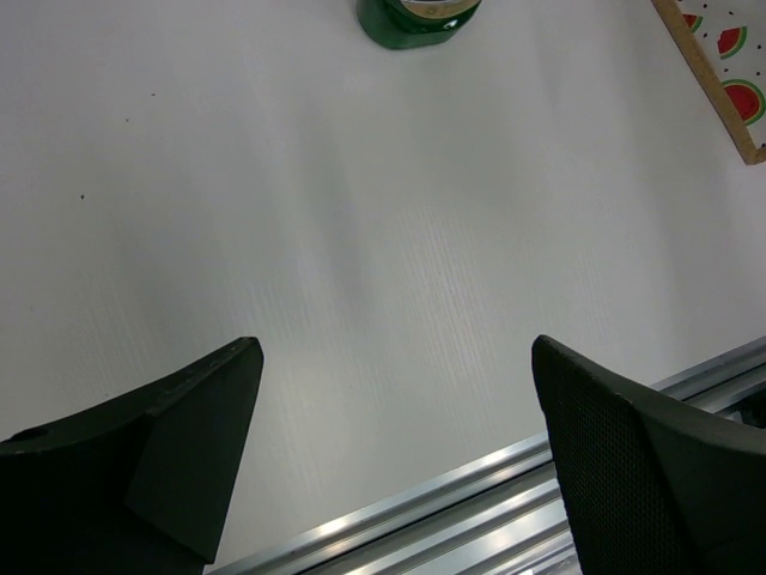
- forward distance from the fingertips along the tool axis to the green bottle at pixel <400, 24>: 9.9 in
